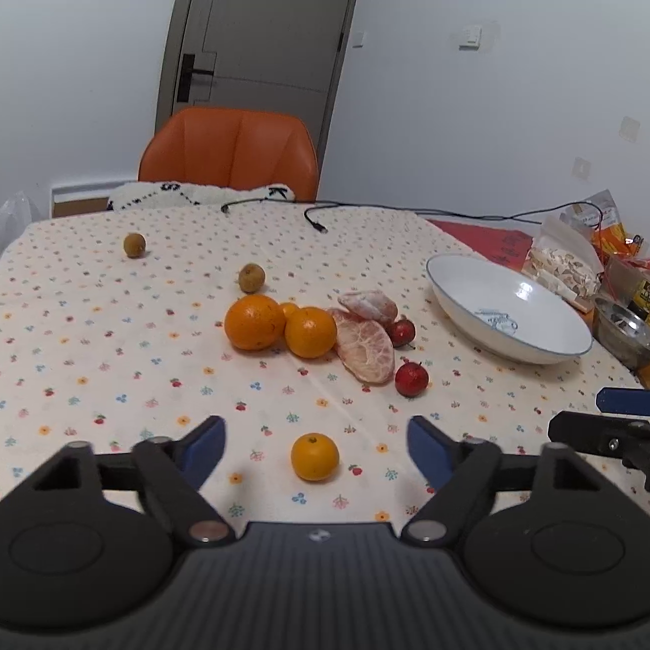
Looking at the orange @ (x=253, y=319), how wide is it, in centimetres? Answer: 4.3cm, roughly.
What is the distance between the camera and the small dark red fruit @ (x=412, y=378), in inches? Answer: 10.2in, roughly.
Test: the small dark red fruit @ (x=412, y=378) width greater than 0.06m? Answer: No.
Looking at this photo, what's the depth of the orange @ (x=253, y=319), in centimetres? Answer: The orange @ (x=253, y=319) sits about 25.7cm away.
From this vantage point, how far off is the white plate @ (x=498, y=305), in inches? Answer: The depth is 16.6in.
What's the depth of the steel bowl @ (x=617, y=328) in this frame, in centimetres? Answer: I'd say 36.1cm.
